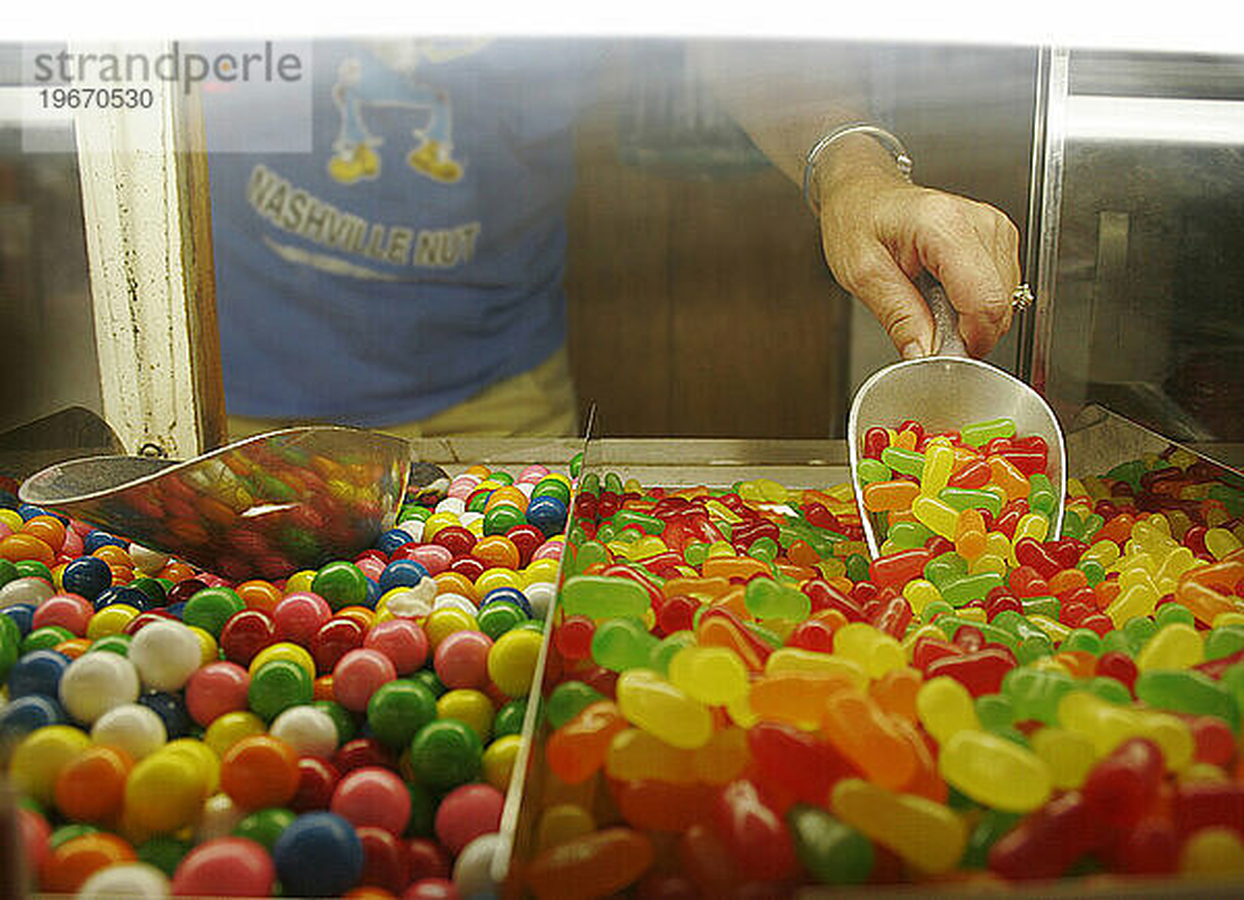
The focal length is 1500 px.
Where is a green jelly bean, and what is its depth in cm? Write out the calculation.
Location: (1189, 695)
Edges: (1137, 681), (1238, 708)
Apparent size = sqrt((1238 - 1137)**2 + (708 - 681)**2) = 105 px
True size ~ 1.8 cm
Depth = focal length * true size / apparent size = 1500 * 1.8 / 105 = 25.7 cm
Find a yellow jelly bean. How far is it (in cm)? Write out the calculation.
Location: (902, 824)
Edges: (834, 791), (963, 853)
Apparent size = sqrt((963 - 834)**2 + (853 - 791)**2) = 143 px
True size ~ 2.3 cm
Depth = focal length * true size / apparent size = 1500 * 2.3 / 143 = 24.1 cm
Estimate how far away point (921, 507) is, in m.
0.36
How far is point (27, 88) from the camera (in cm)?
36.2
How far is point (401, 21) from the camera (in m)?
0.35
